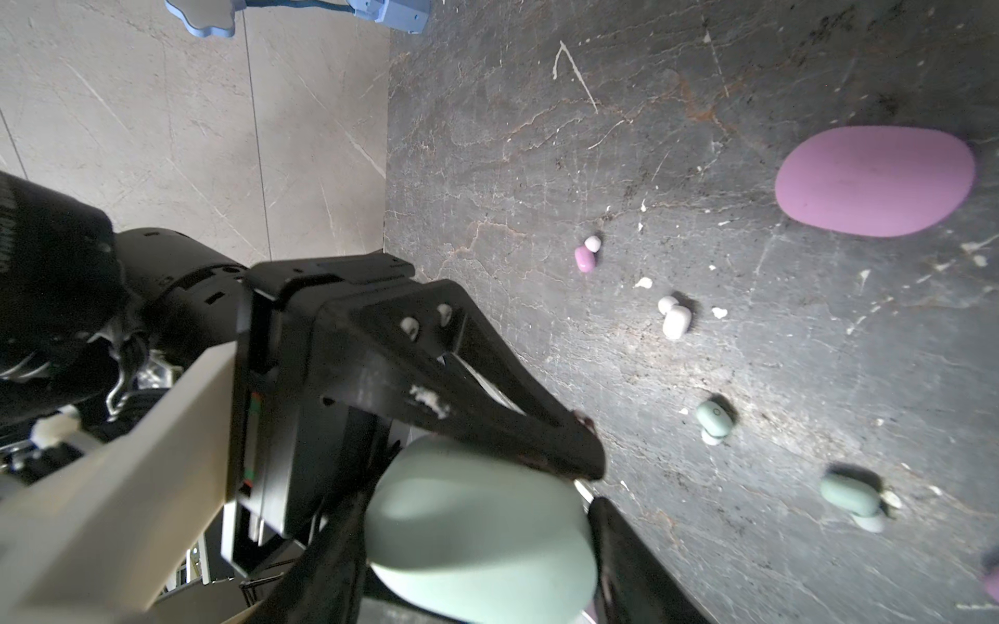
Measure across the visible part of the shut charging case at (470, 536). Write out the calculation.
True size ~ 5.6 cm
Endpoints: (370, 501), (594, 579)
Apparent size = sqrt((594 - 370)**2 + (579 - 501)**2) = 237 px
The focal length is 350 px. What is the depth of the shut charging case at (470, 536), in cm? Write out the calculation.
Depth = focal length * true size / apparent size = 350 * 5.6 / 237 = 8.3 cm
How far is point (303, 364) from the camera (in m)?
0.090
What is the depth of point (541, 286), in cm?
34.5
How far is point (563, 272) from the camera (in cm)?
32.0
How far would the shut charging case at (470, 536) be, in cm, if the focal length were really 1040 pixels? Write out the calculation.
Depth = focal length * true size / apparent size = 1040 * 5.6 / 237 = 24.6 cm
